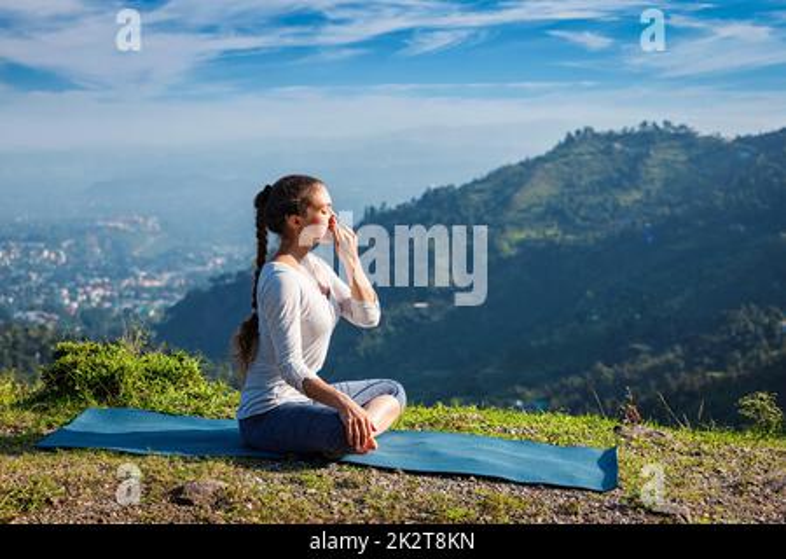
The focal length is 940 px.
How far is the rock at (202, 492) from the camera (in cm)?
513.3
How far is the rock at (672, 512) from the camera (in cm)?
507.8
